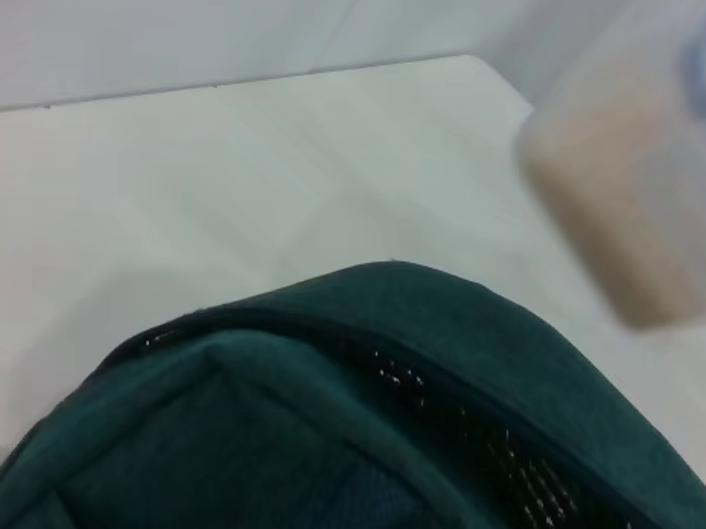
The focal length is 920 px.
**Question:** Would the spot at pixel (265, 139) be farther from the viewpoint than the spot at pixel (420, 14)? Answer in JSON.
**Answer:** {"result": false}

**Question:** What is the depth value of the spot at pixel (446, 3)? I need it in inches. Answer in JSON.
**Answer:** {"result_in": 28.6}

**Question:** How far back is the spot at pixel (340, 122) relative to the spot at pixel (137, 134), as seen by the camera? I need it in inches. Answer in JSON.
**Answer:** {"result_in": 5.5}

